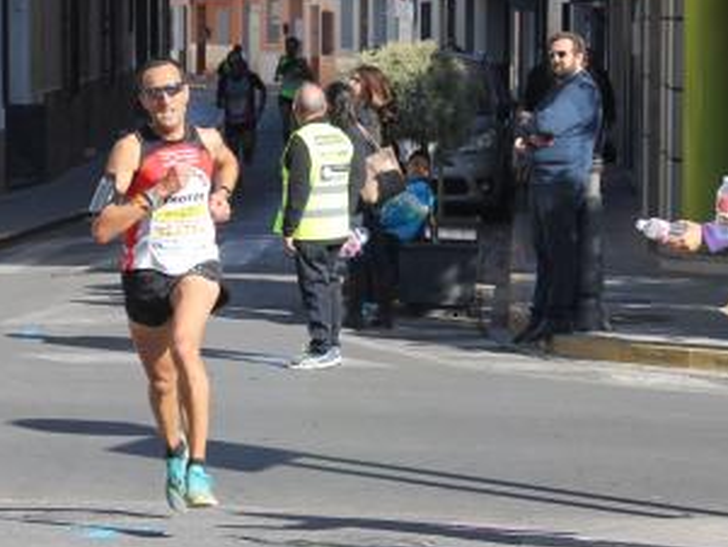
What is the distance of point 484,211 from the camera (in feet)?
93.7

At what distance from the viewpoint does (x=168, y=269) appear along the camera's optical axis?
35.0ft

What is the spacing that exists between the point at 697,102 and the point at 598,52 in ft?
68.0

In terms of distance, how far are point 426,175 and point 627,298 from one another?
174 centimetres

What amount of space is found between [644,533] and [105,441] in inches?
140

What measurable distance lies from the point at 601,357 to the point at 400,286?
2747mm

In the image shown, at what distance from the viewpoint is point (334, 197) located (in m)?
16.7

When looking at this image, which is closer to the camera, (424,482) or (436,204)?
(424,482)

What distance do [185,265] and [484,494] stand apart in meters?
1.94

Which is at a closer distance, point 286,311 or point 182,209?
point 182,209

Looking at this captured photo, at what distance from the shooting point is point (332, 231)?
16.6 m

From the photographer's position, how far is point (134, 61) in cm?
5346

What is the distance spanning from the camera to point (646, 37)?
28.3 m

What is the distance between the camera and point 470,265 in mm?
19523

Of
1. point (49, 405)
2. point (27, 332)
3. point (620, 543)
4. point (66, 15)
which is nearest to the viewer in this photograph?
point (620, 543)

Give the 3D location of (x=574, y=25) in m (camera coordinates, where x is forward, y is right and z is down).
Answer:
(46.41, 3.58, -4.22)

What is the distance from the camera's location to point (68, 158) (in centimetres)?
4015

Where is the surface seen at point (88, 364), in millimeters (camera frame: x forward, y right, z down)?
(16557, -1686, 555)

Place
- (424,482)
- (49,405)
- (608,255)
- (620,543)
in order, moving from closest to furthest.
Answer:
1. (620,543)
2. (424,482)
3. (49,405)
4. (608,255)

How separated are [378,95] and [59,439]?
19.2 feet

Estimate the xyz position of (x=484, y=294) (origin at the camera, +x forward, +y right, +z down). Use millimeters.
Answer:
(20651, 917, 156)

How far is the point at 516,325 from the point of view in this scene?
18589 millimetres

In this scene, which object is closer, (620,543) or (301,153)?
(620,543)
